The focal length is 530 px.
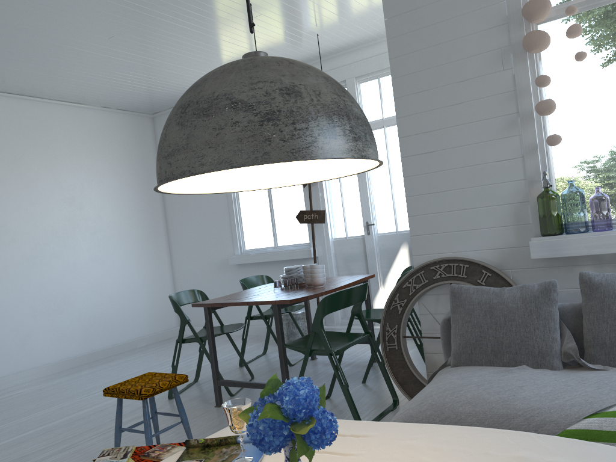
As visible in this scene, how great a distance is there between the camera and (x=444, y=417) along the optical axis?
2.55m

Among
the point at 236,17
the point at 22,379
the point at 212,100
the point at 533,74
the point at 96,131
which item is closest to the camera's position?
the point at 212,100

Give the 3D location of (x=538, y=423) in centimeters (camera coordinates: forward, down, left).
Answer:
(233, 80, -101)

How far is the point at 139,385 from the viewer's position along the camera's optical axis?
3.56 m

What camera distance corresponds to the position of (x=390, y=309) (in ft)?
13.2

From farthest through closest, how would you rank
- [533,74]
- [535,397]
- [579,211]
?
[579,211]
[533,74]
[535,397]

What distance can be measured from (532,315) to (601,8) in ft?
6.38

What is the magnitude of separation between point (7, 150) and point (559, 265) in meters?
6.53

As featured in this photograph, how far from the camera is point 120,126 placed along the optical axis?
8.27 meters

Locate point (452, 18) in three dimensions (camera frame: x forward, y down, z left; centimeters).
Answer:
(371, -154, -101)

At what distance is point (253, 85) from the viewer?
1.18 meters

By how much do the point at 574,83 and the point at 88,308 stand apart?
6629mm

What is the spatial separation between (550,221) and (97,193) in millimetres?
6239

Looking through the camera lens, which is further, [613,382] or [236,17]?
[236,17]

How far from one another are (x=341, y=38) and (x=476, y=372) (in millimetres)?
4661

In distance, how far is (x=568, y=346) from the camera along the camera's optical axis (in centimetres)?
287

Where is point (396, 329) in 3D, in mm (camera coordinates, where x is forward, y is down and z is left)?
(3994, 664, -660)

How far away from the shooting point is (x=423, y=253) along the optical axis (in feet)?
13.0

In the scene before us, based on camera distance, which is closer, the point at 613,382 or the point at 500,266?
the point at 613,382

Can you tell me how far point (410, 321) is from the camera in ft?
15.5

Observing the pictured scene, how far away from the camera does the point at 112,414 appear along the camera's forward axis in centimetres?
485

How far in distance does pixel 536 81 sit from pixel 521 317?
4.83 ft

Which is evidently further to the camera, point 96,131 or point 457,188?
point 96,131
